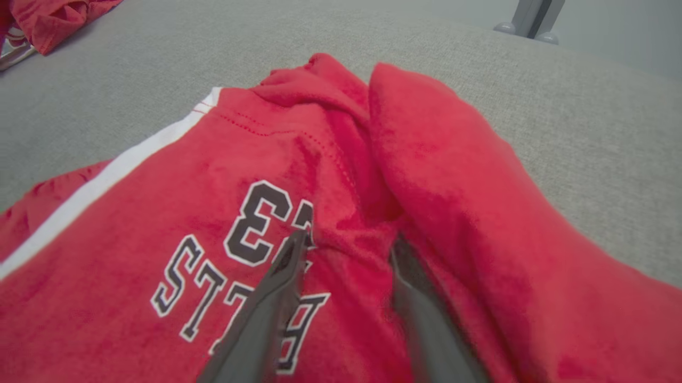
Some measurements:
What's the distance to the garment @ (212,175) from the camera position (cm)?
9.8 centimeters
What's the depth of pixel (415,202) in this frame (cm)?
7.7 centimeters
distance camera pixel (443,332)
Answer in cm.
6.7 centimeters
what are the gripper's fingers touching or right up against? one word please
fabric
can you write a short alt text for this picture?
a gripper reaches toward a crumpled piece of clothing with printed lettering on a grey surface.
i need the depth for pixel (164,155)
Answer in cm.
10.6 centimeters
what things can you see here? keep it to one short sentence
there's a red garment with a white stripe and black lettering, two dark gripper fingers, a grey surface, and more red fabric in the top left corner.
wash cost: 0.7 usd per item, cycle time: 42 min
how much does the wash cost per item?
the wash costs 0.7 usd per item.
